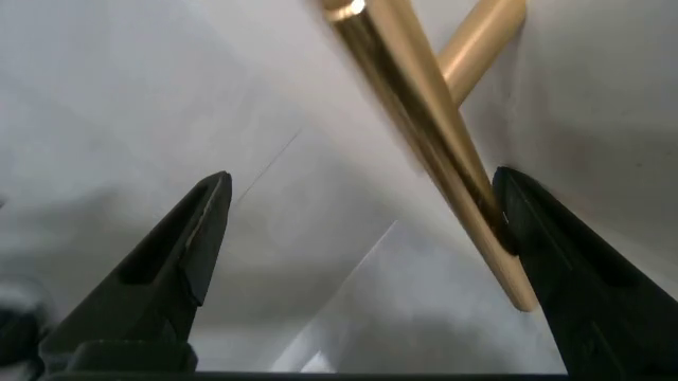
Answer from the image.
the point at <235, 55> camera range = 49.8 cm
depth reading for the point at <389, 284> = 79.8 cm
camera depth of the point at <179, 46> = 45.2 cm
